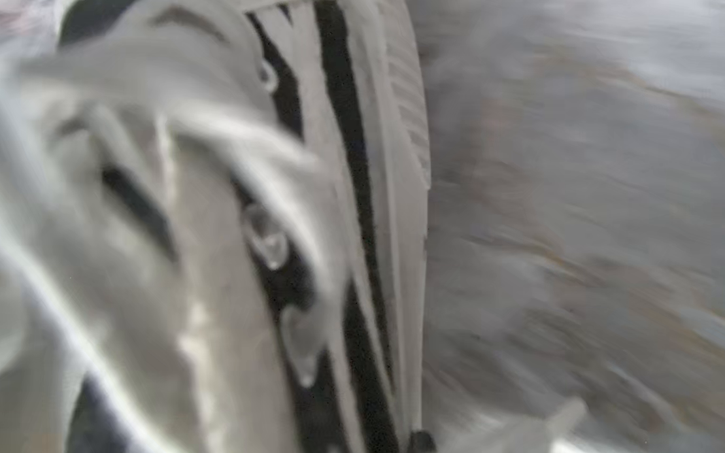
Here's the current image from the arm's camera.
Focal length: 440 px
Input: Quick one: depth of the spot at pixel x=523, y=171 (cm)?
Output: 14 cm, roughly.
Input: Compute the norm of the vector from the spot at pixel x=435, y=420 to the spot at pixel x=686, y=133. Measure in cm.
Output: That's roughly 12 cm.
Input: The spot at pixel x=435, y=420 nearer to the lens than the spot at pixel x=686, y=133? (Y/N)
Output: N.
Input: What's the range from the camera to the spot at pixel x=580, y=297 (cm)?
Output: The spot at pixel x=580, y=297 sits about 13 cm away.
